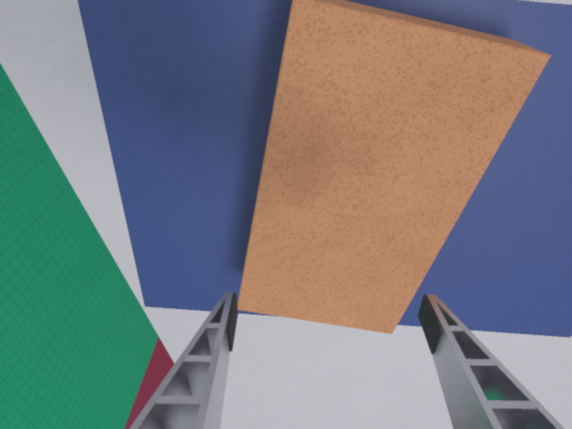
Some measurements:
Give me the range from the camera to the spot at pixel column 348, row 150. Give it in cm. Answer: 20.5
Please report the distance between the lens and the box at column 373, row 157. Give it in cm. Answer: 20.7
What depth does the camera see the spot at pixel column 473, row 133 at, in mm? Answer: 197
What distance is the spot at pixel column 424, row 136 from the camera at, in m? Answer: 0.199
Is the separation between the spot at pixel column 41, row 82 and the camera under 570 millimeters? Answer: Yes
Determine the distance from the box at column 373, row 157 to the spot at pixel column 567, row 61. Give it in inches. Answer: 4.9
